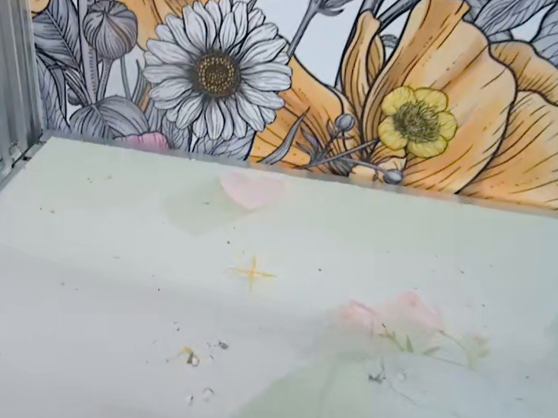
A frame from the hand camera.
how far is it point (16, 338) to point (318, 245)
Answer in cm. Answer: 20.6 cm
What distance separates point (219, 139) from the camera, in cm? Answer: 49.4 cm
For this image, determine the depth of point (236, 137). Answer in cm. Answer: 49.2 cm
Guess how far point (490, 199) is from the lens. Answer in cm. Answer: 49.9 cm
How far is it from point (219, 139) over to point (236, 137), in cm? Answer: 1.6 cm
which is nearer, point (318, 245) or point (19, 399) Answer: point (19, 399)
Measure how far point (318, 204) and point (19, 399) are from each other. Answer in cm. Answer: 25.6 cm
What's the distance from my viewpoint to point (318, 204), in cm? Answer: 42.8 cm
